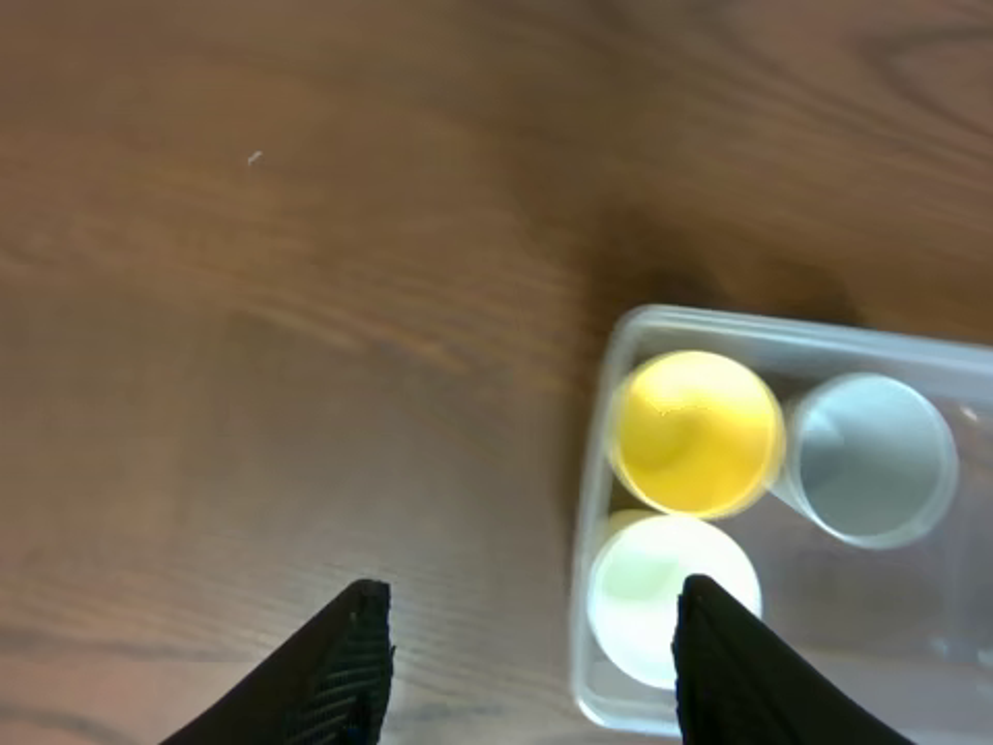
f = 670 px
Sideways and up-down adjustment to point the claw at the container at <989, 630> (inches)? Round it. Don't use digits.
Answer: eleven inches right, then ten inches down
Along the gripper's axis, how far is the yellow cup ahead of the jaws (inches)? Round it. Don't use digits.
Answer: ten inches
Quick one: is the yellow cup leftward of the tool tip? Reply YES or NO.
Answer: NO
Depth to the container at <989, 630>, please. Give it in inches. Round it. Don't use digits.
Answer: sixteen inches
